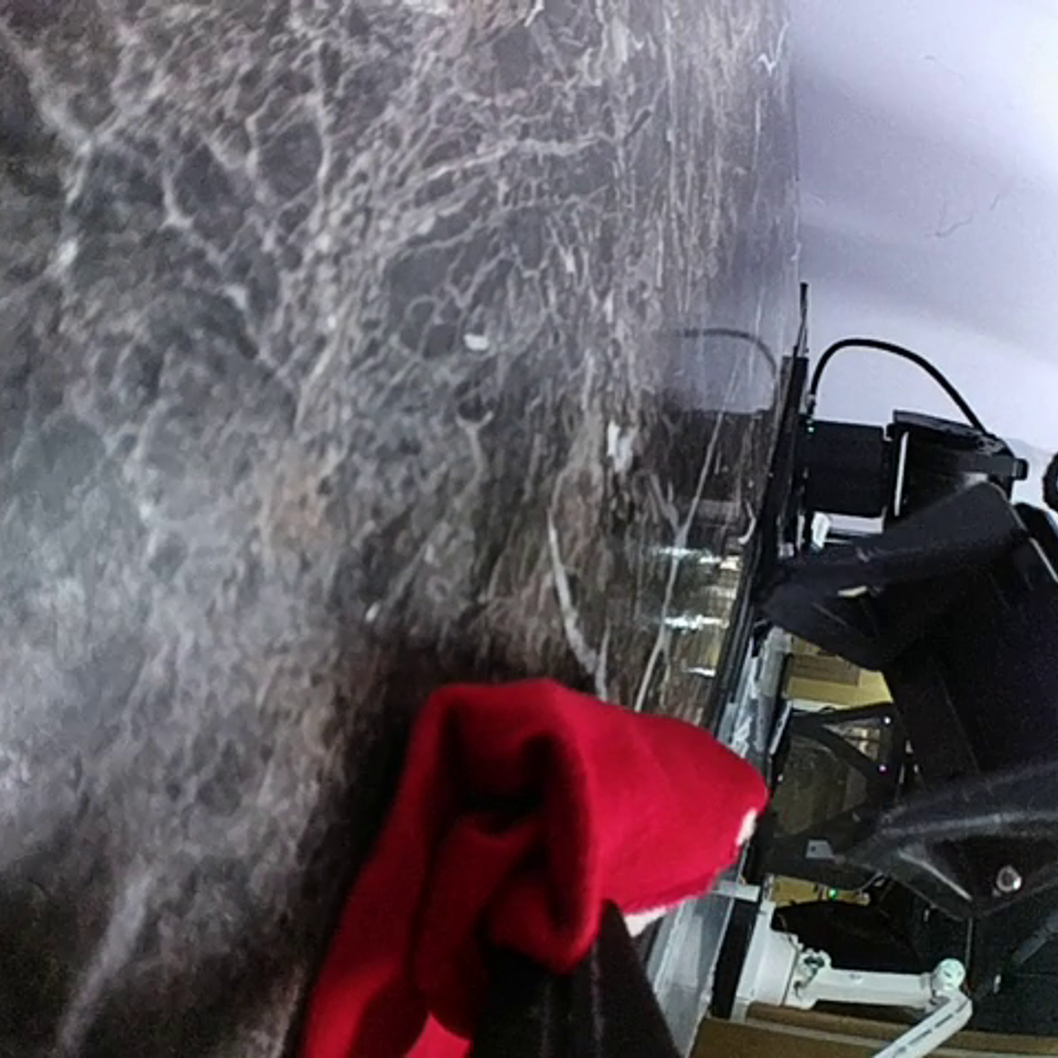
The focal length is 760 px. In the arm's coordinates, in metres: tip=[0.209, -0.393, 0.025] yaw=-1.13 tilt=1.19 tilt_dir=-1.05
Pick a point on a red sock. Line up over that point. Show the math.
Red sock: at (527, 849)
Going straight down, the gripper lands at: (450, 890)
Error right in the picture ≈ -0.008 m (measured in the arm's xy plane; from this camera angle, the point appears right of the landing spot)
Error up in the picture ≈ 0.023 m
Picture right, in the arm's axes = (cos(yaw), sin(yaw)) = (cos(-1.13), sin(-1.13)) = (0.427, -0.904)
Picture up, in the arm's axes = (-sin(yaw), cos(yaw)) = (0.904, 0.427)
Move = error right × picture right + error up × picture up = -0.008 × (0.427, -0.904) + 0.023 × (0.904, 0.427) = (0.017, 0.017) m
Goal = tip + move = (0.209, -0.393) + (0.017, 0.017) = (0.226, -0.376) m
Distance to move = √(0.017² + 0.017²) = 0.024 m
Lined up already (within 0.02 m)? 0.024 ≥ 0.02, so no
